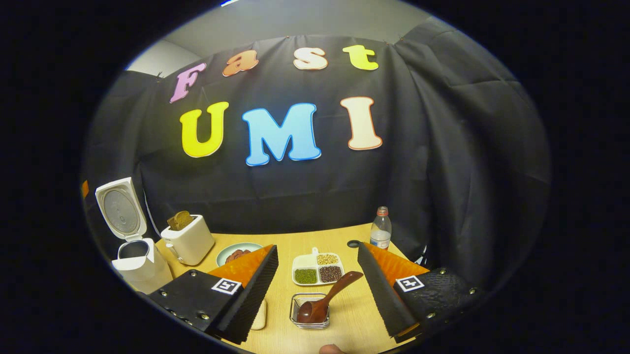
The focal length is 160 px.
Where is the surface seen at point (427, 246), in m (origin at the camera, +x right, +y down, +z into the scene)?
(0.578, 0.392, 0.603)

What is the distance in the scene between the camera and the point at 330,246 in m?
0.550

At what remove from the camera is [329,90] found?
2.353 ft

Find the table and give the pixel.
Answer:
[360,319]

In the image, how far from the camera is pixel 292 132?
0.735 meters

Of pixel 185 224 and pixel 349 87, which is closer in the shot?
pixel 185 224

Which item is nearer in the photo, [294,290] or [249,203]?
[294,290]

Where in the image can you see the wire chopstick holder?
(310, 325)

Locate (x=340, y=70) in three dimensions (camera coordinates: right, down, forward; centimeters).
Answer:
(14.0, -72.0, 70.2)

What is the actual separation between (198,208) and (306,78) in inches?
41.26

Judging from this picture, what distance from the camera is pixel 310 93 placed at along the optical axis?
0.717m

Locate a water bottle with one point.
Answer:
(380, 228)

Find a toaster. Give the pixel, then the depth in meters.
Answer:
(189,239), 0.390 meters

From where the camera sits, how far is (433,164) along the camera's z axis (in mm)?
586

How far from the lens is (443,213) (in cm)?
51.6

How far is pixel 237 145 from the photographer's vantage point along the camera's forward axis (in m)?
0.725

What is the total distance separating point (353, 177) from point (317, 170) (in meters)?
0.179

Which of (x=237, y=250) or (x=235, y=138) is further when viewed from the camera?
(x=235, y=138)

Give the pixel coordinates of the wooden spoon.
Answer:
(325,299)

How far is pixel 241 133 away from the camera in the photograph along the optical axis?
71.9 centimetres

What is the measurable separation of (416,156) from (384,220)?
0.480m

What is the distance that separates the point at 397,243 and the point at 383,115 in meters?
0.779
